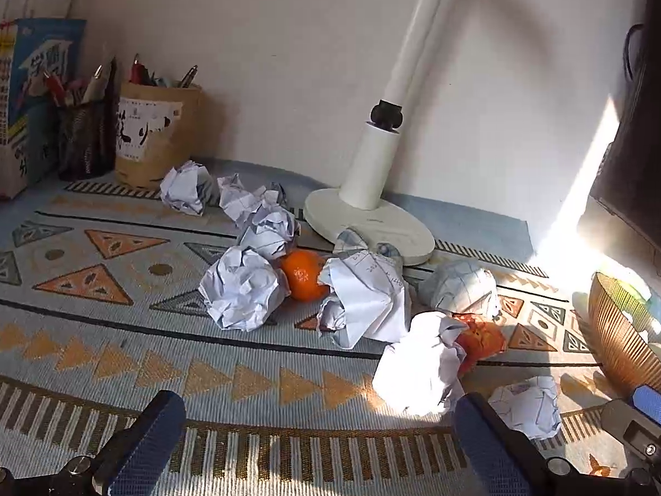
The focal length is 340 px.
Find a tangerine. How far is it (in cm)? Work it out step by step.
Pixel: (302, 276)
Edge pixels: (300, 249), (307, 302)
Span in pixels = √((307 − 300)² + (302 − 249)²) = 53 px
Physical span ≈ 3.8 cm
Depth = focal length × physical span ÷ span in pixels = 340 × 3.8 ÷ 53 = 24.4 cm
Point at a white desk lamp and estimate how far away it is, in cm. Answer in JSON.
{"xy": [369, 216], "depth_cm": 38.0}
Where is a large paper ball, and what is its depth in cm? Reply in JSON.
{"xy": [422, 364], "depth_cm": 17.8}
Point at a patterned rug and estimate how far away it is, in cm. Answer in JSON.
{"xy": [46, 372], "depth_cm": 14.3}
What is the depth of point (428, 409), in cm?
17.4
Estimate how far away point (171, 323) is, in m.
0.20
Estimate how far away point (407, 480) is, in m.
0.16
